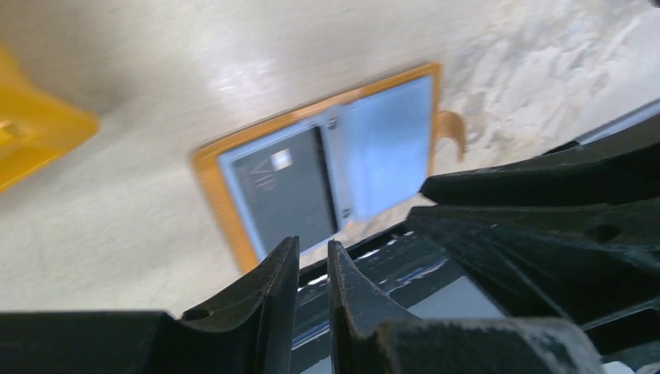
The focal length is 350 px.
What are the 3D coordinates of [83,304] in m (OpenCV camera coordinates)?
(-0.133, 0.063, 0.186)

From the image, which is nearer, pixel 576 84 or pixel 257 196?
pixel 257 196

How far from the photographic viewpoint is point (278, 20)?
0.529 feet

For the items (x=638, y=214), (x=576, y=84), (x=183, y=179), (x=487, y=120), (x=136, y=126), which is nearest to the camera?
(x=638, y=214)

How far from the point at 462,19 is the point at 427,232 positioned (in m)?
0.139

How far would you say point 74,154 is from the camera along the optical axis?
0.147 m

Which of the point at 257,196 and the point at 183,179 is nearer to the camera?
the point at 183,179

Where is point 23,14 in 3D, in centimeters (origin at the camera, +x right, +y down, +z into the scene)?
(-10.5, -5.9, 11.9)

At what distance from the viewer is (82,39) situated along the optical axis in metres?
0.129

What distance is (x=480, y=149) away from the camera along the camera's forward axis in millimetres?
298

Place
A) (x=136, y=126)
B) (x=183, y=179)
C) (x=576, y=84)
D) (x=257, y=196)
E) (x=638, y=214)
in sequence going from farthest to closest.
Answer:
(x=576, y=84)
(x=257, y=196)
(x=183, y=179)
(x=136, y=126)
(x=638, y=214)

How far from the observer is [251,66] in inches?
6.52

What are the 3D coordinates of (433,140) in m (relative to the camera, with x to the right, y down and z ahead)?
(0.076, -0.034, 0.253)

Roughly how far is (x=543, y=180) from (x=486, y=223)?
1.30 inches

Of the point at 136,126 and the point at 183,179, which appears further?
the point at 183,179

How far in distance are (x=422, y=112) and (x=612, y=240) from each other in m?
0.134

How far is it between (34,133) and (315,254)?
19.1cm

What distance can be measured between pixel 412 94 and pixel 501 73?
0.097m

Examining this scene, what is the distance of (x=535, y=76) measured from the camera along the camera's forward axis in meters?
0.285

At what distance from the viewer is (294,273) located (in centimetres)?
11.9

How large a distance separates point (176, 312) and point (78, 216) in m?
0.092

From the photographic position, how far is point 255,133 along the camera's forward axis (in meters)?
0.182

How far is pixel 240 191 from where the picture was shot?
19.2cm
